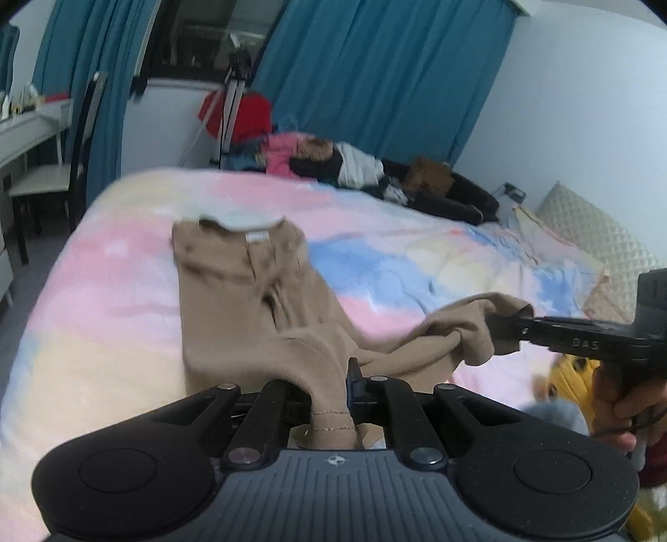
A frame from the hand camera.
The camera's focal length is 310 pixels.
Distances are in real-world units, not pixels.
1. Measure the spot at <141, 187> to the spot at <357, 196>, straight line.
699 millimetres
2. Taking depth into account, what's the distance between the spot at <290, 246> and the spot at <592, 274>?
1467 millimetres
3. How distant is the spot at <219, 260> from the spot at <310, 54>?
1606 millimetres
